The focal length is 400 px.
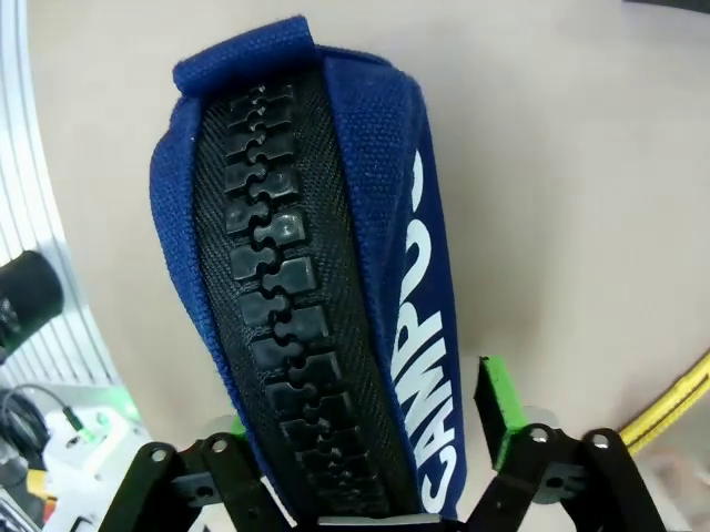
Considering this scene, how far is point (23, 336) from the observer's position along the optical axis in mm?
291

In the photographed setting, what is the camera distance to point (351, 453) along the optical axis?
73 millimetres

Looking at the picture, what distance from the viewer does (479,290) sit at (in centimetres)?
15.9

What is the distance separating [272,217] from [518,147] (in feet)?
0.35

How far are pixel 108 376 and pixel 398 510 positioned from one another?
16.21 inches

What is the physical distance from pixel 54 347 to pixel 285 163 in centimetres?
46.4

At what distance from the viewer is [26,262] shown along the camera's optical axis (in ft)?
1.01

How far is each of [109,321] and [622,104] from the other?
254 mm

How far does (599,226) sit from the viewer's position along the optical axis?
144mm

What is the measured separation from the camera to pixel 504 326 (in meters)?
0.17

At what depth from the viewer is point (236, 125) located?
0.07 metres

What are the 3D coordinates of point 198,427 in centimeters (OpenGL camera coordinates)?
(-8.8, -8.6, -20.3)

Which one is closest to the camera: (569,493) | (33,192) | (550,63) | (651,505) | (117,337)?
(651,505)

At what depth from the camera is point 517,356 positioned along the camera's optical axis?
0.17 meters

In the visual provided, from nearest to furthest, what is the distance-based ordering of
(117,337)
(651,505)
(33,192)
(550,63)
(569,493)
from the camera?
(651,505)
(569,493)
(550,63)
(117,337)
(33,192)

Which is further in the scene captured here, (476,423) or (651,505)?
(476,423)

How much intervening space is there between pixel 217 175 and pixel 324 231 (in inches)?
0.86

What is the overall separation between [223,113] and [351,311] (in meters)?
0.04

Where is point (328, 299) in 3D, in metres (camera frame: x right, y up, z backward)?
(-0.005, -0.005, -0.069)

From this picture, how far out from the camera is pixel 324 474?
0.245ft

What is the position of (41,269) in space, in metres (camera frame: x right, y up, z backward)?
(-0.312, 0.003, -0.316)

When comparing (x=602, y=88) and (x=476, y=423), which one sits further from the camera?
(x=476, y=423)

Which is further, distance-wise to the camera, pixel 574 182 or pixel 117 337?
pixel 117 337
